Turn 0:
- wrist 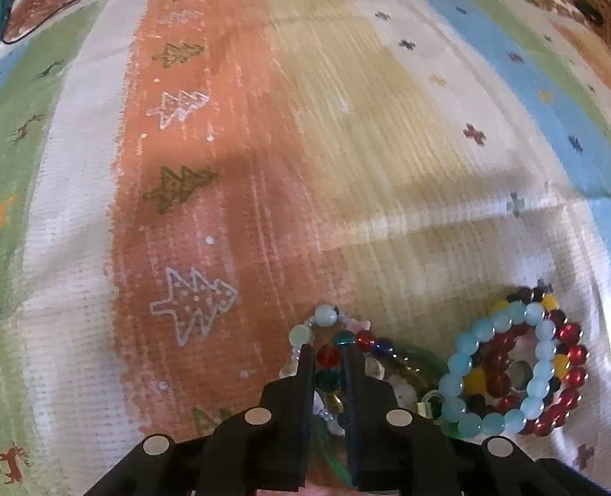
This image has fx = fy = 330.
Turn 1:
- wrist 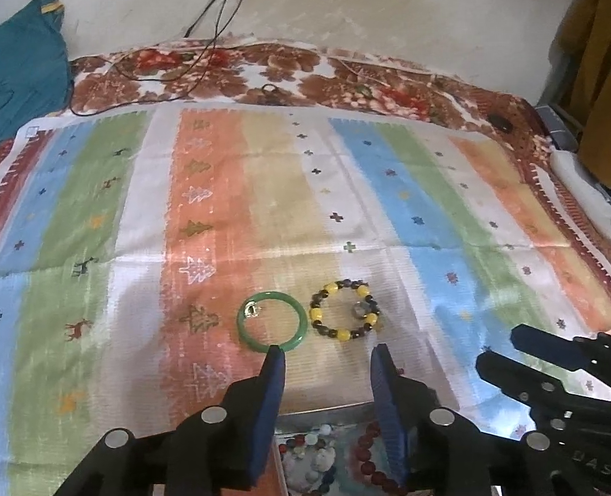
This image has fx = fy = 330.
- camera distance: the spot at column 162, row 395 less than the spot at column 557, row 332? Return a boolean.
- True
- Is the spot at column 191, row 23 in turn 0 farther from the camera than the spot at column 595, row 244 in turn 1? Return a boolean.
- False
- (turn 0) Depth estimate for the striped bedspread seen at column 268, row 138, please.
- ~18.6 centimetres
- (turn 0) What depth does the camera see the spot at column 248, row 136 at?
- ~18.6 centimetres
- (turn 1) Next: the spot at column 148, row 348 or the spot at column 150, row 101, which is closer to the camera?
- The spot at column 148, row 348
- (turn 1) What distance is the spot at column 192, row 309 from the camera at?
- ~32.9 centimetres
